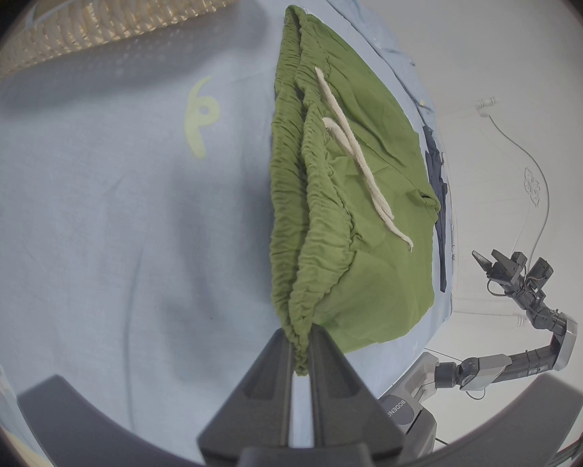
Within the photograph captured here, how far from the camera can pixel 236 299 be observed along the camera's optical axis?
96 millimetres

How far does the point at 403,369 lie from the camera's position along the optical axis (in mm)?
269

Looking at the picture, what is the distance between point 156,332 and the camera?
2.68 inches

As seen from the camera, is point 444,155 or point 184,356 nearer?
point 184,356

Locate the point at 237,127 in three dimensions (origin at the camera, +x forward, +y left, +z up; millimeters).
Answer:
(103, 36, 69)

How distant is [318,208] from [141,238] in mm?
89

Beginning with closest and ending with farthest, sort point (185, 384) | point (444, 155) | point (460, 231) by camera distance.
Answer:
point (185, 384)
point (460, 231)
point (444, 155)

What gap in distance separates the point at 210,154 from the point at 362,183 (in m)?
0.13

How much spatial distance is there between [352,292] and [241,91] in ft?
0.51

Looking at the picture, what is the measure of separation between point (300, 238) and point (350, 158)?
0.313ft

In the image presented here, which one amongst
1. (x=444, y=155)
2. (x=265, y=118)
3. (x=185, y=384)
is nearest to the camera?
(x=185, y=384)

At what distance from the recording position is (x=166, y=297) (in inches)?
2.92

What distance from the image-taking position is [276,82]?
0.399 ft

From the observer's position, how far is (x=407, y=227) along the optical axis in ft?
0.73

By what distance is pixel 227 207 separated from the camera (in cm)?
9.8

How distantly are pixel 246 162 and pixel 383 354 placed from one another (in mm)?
296

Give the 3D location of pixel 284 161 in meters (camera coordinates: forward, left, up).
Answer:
(0.103, 0.004, 0.044)

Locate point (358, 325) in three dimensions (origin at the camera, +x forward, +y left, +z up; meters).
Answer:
(0.114, -0.049, -0.067)

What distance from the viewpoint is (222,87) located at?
0.318ft

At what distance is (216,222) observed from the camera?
9.3 centimetres

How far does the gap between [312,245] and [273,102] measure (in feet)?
0.40

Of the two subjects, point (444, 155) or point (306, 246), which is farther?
point (444, 155)

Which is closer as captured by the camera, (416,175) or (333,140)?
(333,140)
